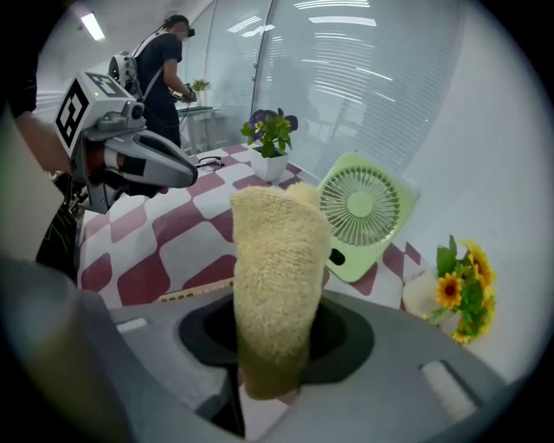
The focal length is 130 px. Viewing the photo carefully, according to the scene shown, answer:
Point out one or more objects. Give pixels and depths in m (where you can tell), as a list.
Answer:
- cloth (277, 277): 0.063 m
- calculator (195, 290): 0.122 m
- person (164, 69)

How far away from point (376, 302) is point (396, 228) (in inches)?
4.72

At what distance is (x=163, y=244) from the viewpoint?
15.9 centimetres

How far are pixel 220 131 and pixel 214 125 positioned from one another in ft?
0.55

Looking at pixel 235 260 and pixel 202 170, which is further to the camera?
pixel 202 170

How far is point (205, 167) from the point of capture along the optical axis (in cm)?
30.8

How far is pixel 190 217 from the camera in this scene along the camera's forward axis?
20.1cm

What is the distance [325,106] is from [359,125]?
205 mm

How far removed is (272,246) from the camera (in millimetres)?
65

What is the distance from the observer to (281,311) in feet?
0.20

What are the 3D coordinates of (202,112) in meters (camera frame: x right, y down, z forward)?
(-0.776, -1.109, 0.990)

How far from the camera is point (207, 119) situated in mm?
1288

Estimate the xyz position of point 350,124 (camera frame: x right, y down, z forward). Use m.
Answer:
(0.346, -0.466, 0.499)

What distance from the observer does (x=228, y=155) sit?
37.2 cm

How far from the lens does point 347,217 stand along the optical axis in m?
0.17

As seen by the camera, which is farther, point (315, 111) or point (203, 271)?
point (315, 111)

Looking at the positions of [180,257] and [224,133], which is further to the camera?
[224,133]

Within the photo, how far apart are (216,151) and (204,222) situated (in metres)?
0.30
